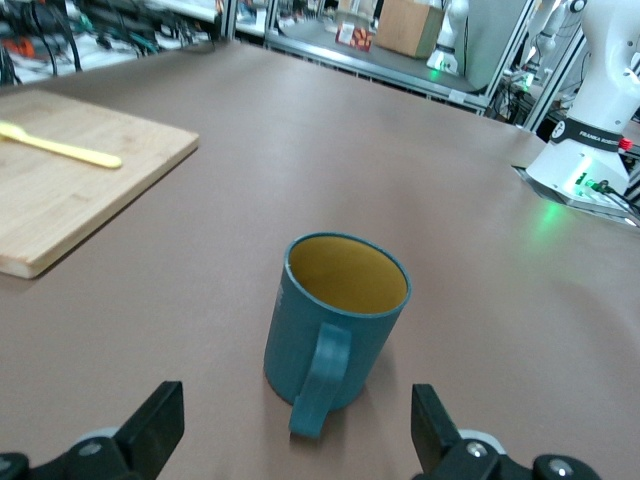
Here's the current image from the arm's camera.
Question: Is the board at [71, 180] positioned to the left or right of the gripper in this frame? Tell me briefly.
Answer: Hmm, left.

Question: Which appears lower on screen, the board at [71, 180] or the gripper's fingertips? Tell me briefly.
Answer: The gripper's fingertips are lower in the frame.

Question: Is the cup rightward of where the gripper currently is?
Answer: yes

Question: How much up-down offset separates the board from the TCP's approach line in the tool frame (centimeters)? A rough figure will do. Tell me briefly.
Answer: About 11 centimetres up.

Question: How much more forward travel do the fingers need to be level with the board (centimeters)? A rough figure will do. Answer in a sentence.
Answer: The board is 23 centimetres ahead.

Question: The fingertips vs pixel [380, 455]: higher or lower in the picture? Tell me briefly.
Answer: The fingertips are higher in the picture.

